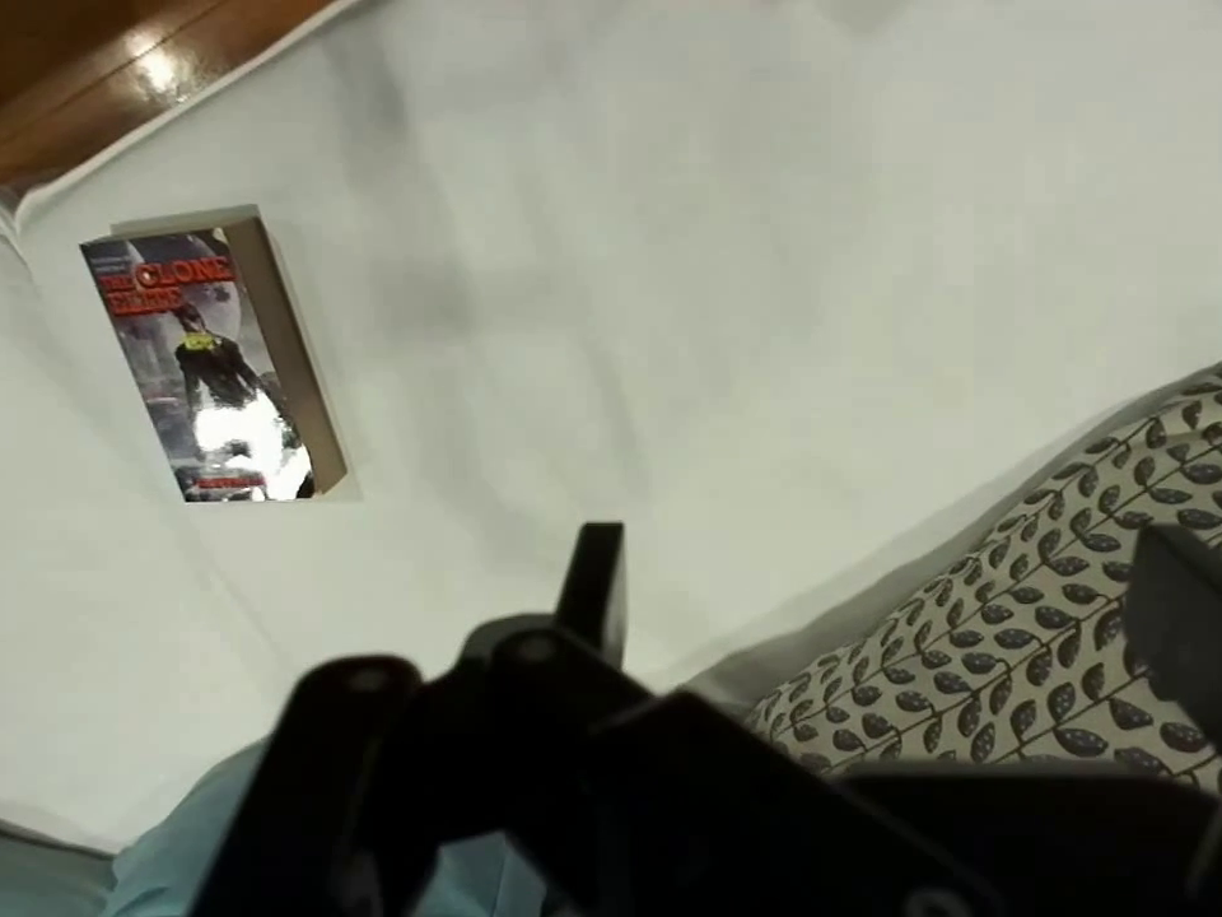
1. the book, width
104 mm.
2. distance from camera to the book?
535 mm.
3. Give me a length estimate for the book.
175 mm.
